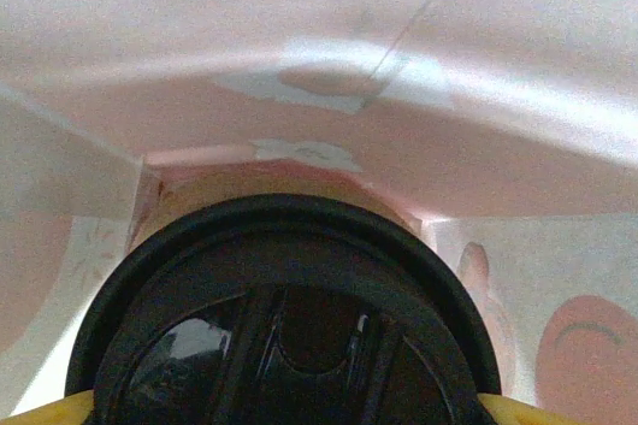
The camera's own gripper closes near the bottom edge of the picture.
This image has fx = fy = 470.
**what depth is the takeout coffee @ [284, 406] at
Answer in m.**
about 0.084 m

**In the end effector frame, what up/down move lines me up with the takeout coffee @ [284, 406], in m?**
up: 0.009 m

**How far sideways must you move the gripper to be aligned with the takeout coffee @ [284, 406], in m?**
left: 0.001 m

